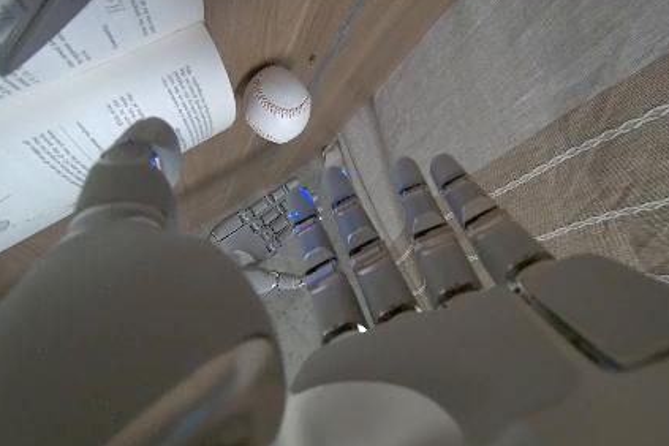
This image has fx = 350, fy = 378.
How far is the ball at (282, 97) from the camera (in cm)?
35.5
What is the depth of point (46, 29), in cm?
14.9
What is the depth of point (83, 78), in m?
0.200
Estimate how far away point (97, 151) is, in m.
0.233
